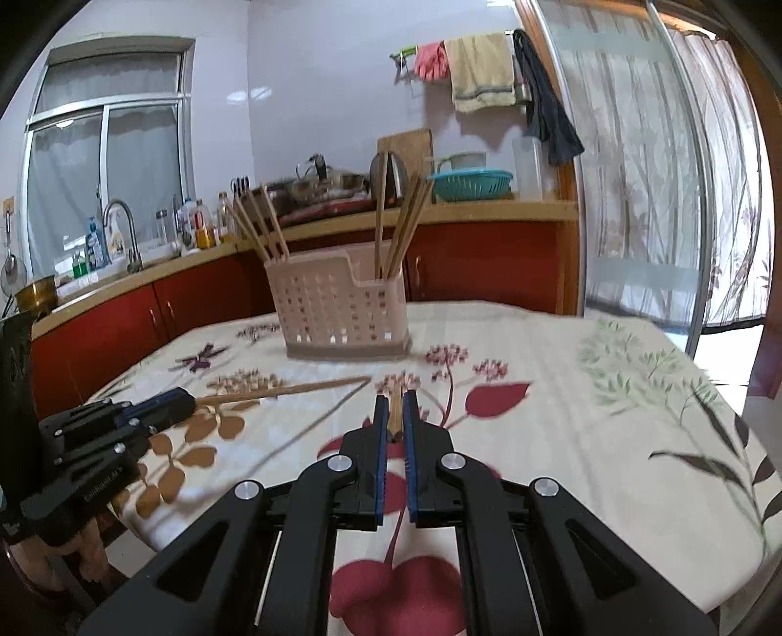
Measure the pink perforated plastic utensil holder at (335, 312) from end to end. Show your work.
Physical size ≈ 14.8 cm
Endpoints: (330, 248), (347, 360)
Size in the image = √((347 − 330)² + (360 − 248)²) = 113 px
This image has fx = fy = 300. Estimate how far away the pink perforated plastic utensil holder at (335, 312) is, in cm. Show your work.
Distance from the camera = focal length × physical size / size in the image = 300 × 14.8 / 113 = 39.3 cm
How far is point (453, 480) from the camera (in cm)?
7.0
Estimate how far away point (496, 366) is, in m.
0.338
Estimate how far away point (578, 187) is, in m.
0.872
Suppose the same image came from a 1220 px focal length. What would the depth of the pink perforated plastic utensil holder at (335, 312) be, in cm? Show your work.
Distance from the camera = focal length × physical size / size in the image = 1220 × 14.8 / 113 = 159.8 cm
